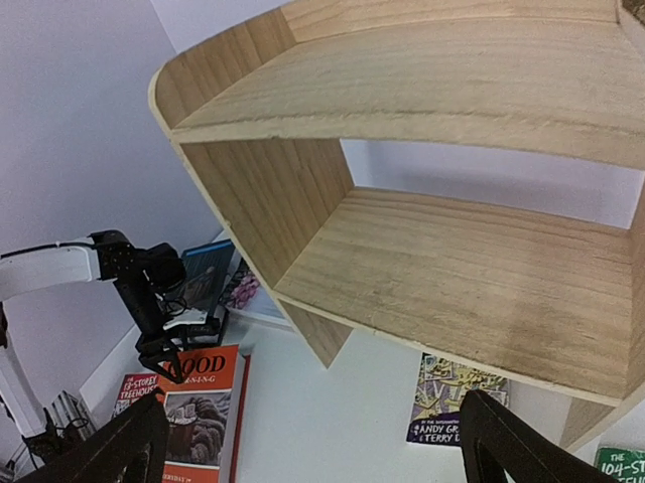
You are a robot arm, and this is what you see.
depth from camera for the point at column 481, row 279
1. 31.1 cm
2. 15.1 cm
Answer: 1
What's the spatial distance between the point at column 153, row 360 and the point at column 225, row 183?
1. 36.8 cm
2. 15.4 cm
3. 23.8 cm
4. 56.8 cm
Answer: 1
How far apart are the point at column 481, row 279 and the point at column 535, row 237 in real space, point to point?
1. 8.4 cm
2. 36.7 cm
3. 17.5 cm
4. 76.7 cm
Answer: 1
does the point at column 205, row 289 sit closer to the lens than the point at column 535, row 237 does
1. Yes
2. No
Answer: 2
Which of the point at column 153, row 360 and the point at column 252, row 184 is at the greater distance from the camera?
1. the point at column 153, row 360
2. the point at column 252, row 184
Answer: 1
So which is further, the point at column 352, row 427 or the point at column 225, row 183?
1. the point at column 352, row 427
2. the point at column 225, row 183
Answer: 1
